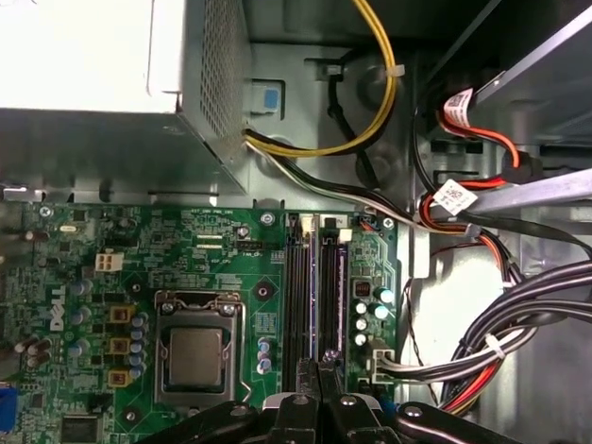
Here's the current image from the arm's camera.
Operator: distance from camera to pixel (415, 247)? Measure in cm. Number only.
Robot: 23.1
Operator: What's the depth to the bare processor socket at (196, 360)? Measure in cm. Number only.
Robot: 21.3
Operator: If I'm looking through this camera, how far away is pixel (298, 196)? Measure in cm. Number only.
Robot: 23.5
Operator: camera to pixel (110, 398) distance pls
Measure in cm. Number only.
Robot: 21.5
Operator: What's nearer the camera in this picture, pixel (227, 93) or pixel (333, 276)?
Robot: pixel (227, 93)
